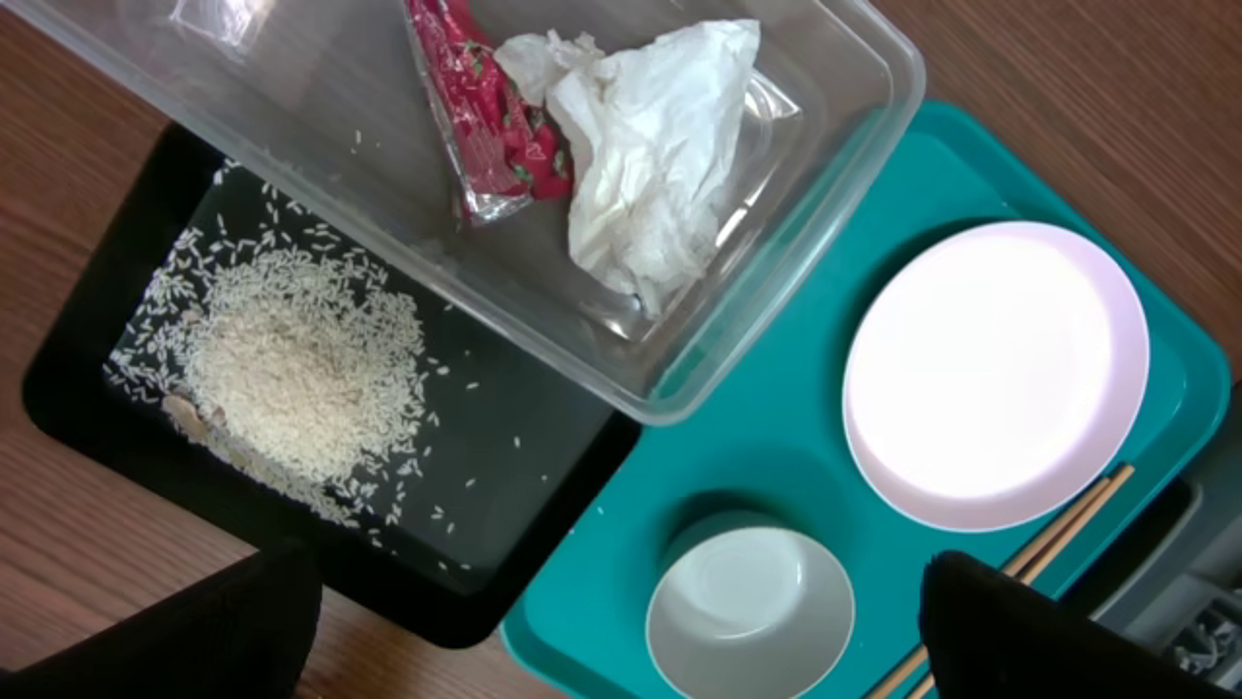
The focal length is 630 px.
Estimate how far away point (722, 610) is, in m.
0.408
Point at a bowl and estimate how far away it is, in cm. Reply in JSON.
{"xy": [751, 600], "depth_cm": 40.7}
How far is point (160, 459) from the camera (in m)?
0.350
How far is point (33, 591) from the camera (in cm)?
37.8
